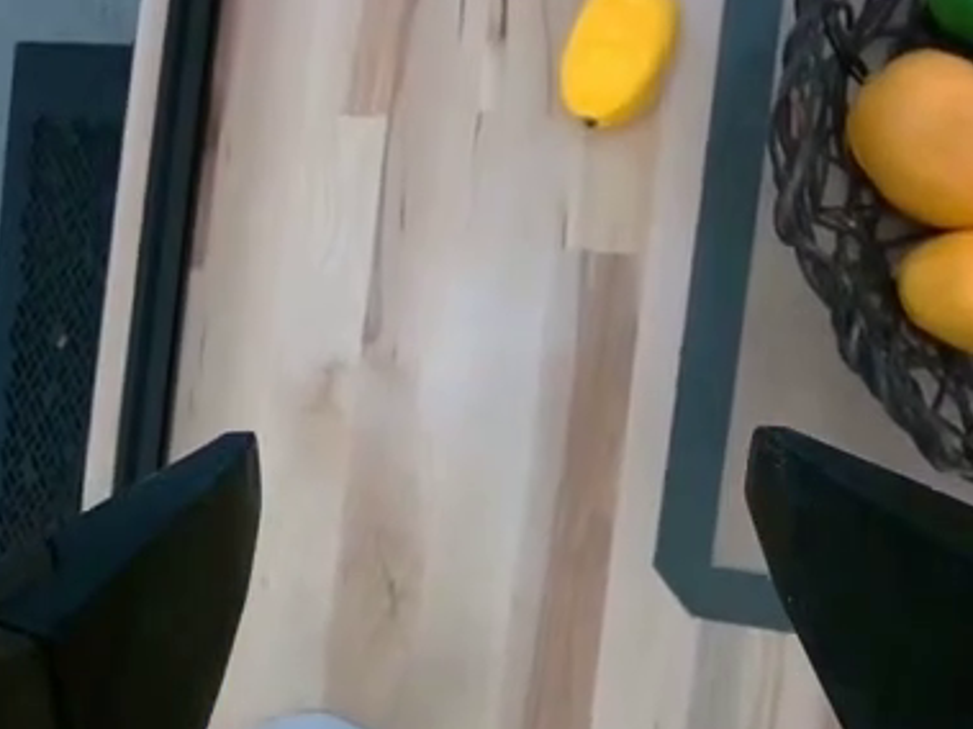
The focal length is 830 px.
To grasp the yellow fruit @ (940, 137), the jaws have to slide right.
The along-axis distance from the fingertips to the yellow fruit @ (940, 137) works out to 23 cm.
